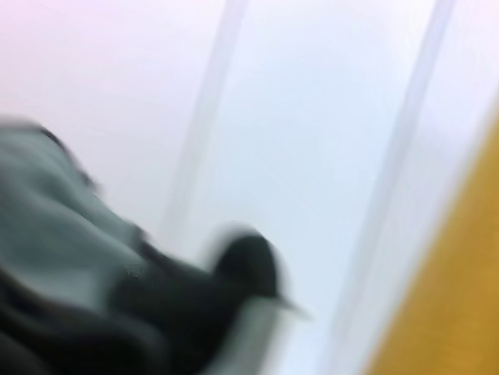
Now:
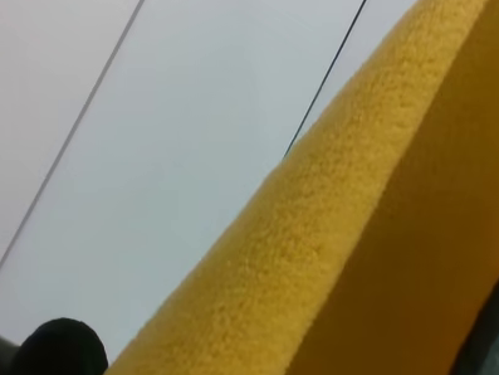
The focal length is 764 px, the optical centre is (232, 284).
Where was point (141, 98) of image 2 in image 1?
[278, 38]
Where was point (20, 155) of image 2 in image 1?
[178, 110]
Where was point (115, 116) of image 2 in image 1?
[256, 59]
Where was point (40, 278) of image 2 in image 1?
[211, 222]
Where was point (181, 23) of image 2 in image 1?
out of view
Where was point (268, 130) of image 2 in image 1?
[408, 46]
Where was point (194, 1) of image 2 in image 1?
out of view
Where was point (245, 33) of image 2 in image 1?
out of view
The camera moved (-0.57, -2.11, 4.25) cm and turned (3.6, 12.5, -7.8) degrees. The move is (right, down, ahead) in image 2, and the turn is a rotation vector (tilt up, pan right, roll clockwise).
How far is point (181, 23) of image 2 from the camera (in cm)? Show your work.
Match in image 1: out of view, so can't triangulate
Depth by eye ≈ 65.8 cm
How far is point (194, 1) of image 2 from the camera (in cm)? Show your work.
Match in image 1: out of view, so can't triangulate
Depth by eye ≈ 66.2 cm
